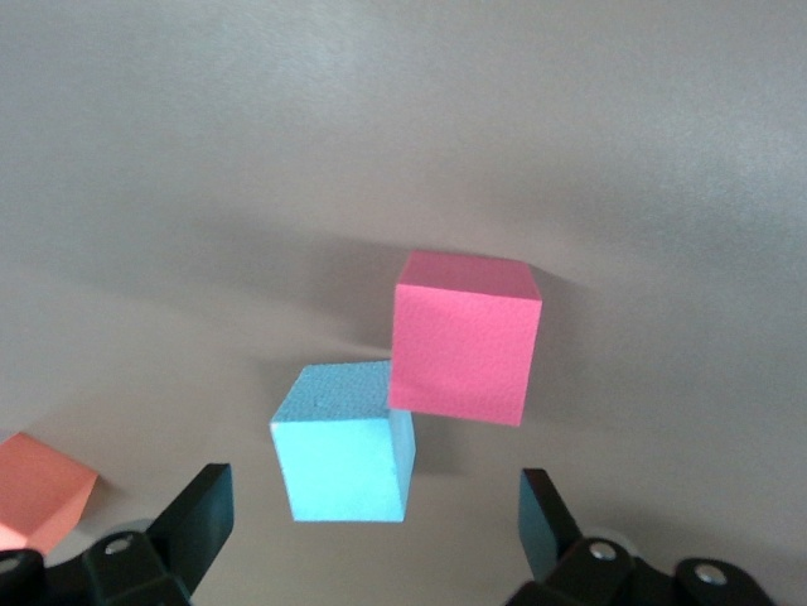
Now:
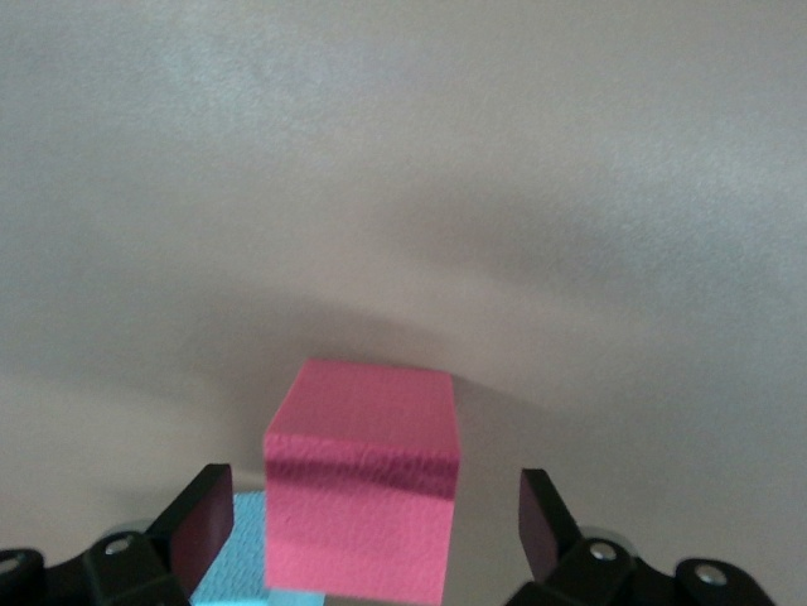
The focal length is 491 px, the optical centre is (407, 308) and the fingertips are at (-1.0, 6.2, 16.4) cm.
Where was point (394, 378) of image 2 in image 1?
[484, 263]
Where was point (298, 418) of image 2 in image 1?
[415, 278]
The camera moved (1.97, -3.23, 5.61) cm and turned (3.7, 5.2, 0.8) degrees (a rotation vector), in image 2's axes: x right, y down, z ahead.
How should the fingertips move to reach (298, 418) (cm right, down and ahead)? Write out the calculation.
In image 1: (415, 278)
Lens distortion: small
Without the rotation = (415, 278) rotated by (-3.7, -5.2, -0.8) degrees = (370, 310)
Disparity in y = 310 - 418 = -108 px
Pixels from centre = 310 - 308 = 2 px
Depth = (focal length * move down - pixels from centre * move ahead) / disparity = (491 * (-3.23) - 2 * 5.61) / (-108) = (-1585.93 - 11.22) / (-108) = -1597.15 / (-108) = 14.8 cm
Right of the camera = (x - centre x) * depth / focal length = (298 - 407) * 14.8 / 491 = -3.3 cm
Down from the camera = (y - centre y) * depth / focal length = (418 - 308) * 14.8 / 491 = 3.3 cm
From the fingertips = (right, down, depth) - fingertips = (-3.3, 3.3, 14.8) - (-1.0, 6.2, 16.4) = (-2.3, -2.9, -1.6) cm
If I closed now, would that point be between the fingertips? no
